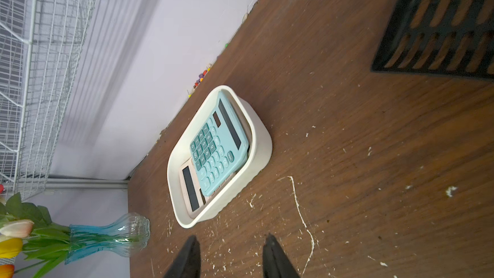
how far do the fingers have to go forward to get to the teal calculator at pixel (219, 146)
Give it in cm. Number only.
Answer:
22.5
How far would the fingers have to move in a straight line to touch the white storage box at pixel (260, 140), in cm? Number only.
Answer:
19.9
How far sideways must you move the gripper to be aligned with the teal calculator at pixel (219, 146), in cm? Number only. Positive means right.
Answer:
-1.9
How far is the black slotted scoop at pixel (443, 32) beyond where the jaws currently end, along the gripper axis, in cm? Number only.
Answer:
15.9
To aim at the black slotted scoop at pixel (443, 32), where should the TCP go, across and up or down, in cm? Number only. Positive means right and down.
Answer:
(+21.7, -9.1)
